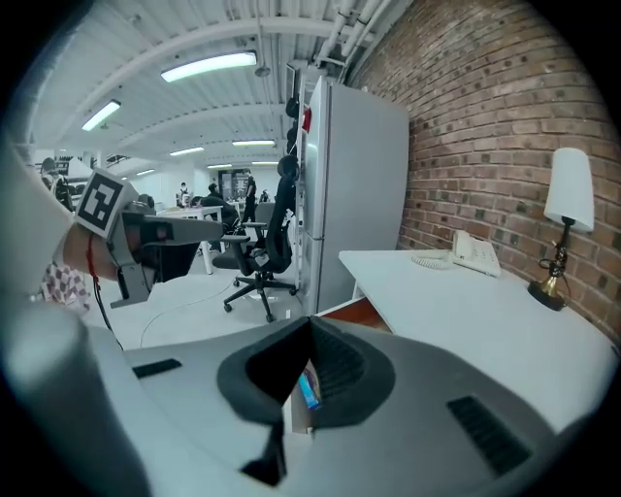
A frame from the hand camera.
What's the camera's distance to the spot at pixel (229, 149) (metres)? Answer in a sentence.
From the viewpoint of this photo, the spot at pixel (229, 149) is 3.35 m away.

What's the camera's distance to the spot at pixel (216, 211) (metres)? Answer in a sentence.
From the viewpoint of this photo, the spot at pixel (216, 211) is 1.66 m away.

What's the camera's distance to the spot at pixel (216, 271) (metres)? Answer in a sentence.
From the viewpoint of this photo, the spot at pixel (216, 271) is 1.61 m away.

